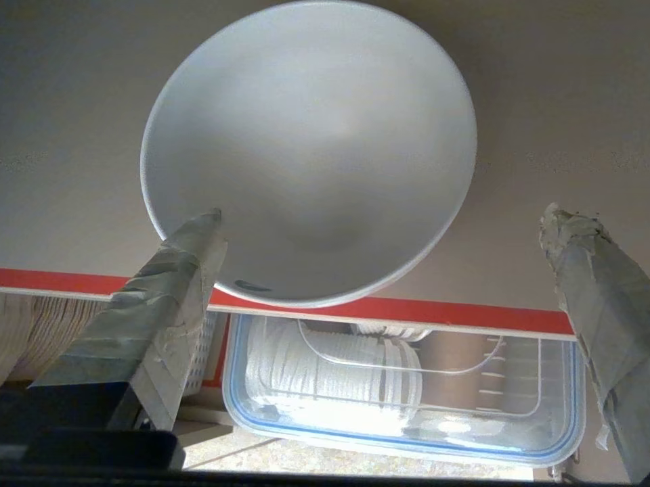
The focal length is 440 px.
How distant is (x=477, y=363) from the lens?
1.239 feet

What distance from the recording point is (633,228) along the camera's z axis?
0.185 metres

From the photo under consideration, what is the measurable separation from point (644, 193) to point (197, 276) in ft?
0.649

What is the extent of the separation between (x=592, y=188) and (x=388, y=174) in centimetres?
9.6

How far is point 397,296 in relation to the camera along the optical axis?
7.53 inches

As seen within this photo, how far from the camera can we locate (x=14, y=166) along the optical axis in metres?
0.247

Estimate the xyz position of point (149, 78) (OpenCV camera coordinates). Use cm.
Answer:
(-9.9, -9.4, 25.3)

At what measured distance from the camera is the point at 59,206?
237 millimetres

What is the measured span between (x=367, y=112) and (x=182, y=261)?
4.99 inches

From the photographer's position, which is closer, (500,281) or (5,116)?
(500,281)

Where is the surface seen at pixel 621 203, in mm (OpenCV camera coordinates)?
(135, -18, 190)

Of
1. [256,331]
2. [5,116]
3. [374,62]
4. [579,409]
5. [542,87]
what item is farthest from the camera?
[256,331]

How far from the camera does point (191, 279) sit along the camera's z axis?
100 mm

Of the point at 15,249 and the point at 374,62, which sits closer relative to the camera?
the point at 374,62

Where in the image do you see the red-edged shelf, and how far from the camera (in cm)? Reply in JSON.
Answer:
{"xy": [493, 314], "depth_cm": 18.1}

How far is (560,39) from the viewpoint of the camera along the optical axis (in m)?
0.222

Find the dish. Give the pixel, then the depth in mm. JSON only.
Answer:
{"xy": [311, 149], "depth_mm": 206}

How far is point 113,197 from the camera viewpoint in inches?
9.28

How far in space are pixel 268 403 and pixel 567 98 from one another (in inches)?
12.79
